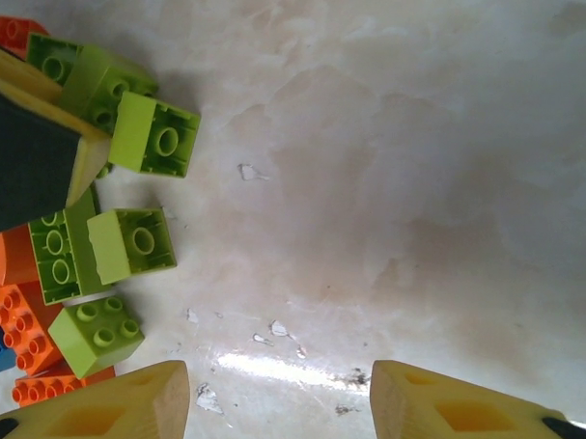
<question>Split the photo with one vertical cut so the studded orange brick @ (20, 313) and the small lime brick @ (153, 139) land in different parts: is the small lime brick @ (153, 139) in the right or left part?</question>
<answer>right</answer>
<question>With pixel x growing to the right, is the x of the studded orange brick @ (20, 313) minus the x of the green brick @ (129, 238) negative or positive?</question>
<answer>negative</answer>
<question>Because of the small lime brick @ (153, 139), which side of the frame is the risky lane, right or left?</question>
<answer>left</answer>
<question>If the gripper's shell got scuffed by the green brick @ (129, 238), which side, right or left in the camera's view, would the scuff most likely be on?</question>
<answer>left</answer>
